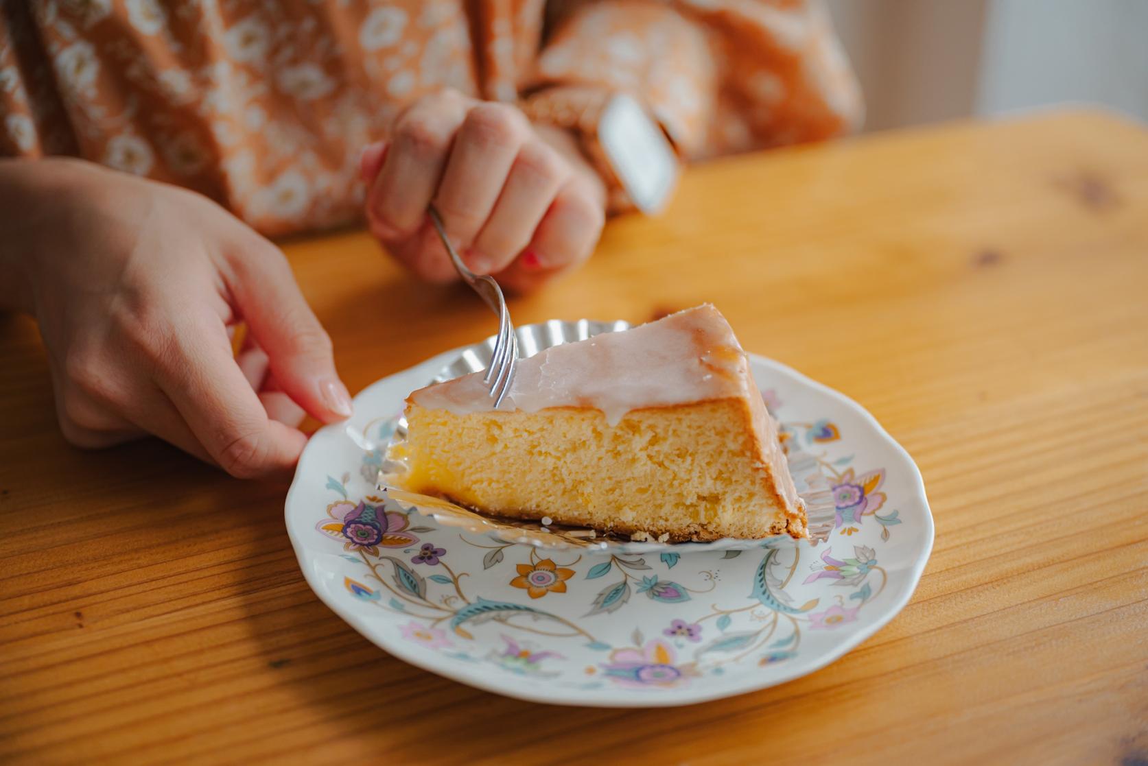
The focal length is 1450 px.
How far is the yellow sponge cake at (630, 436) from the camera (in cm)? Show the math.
Edge pixels: (402, 446), (780, 436)
Real size: about 8.3 cm
Size in the image = sqrt((780 - 402)^2 + (446 - 436)^2) = 378 px
Distance = focal length * real size / size in the image = 1450 * 8.3 / 378 = 31.8 cm
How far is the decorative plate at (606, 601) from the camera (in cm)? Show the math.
Edge pixels: (285, 520), (932, 540)
Real size: about 13.3 cm
Size in the image = sqrt((932 - 285)^2 + (540 - 520)^2) = 647 px
Distance = focal length * real size / size in the image = 1450 * 13.3 / 647 = 29.8 cm
